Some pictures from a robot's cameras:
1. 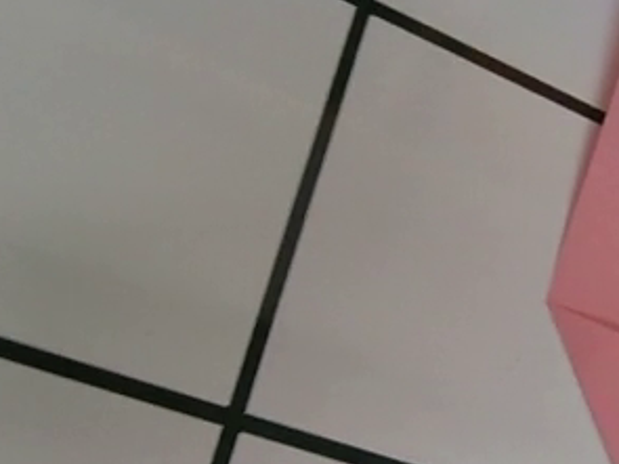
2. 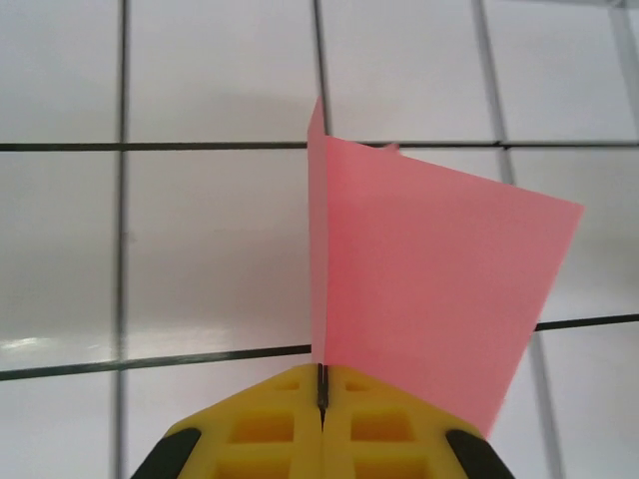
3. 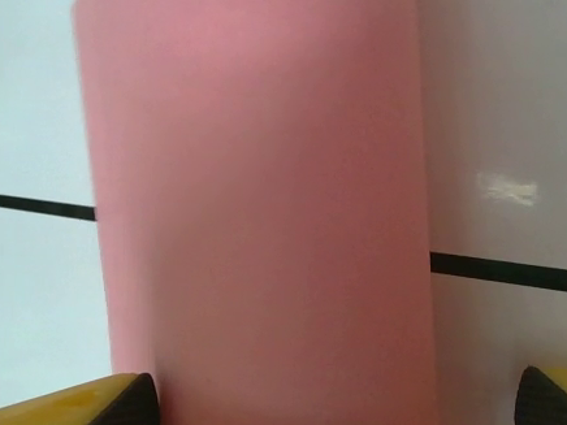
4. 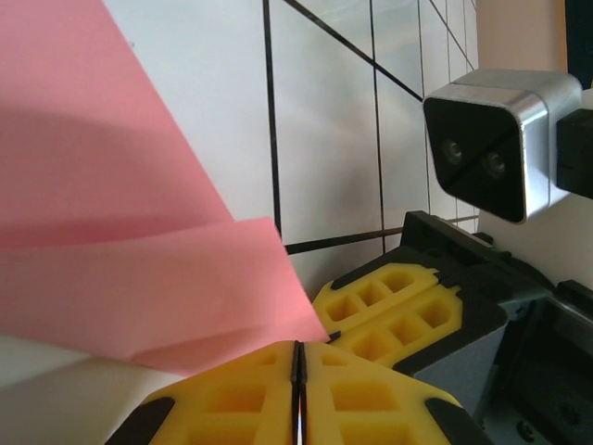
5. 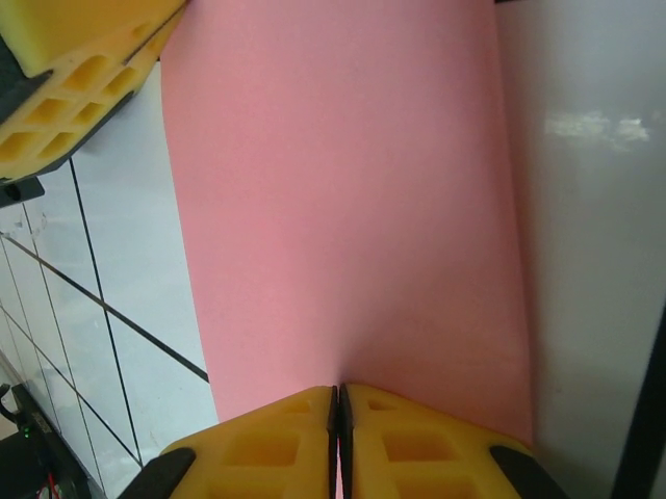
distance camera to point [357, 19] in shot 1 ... 19.7 cm.
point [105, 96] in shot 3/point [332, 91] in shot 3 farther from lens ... Point [105, 96] in shot 3.
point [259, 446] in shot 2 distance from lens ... 6.0 cm.
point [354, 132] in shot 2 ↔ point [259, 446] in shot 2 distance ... 17.4 cm.
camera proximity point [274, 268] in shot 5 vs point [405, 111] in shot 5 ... Point [405, 111] in shot 5.
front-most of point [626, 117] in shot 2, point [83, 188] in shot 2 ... Point [83, 188] in shot 2.
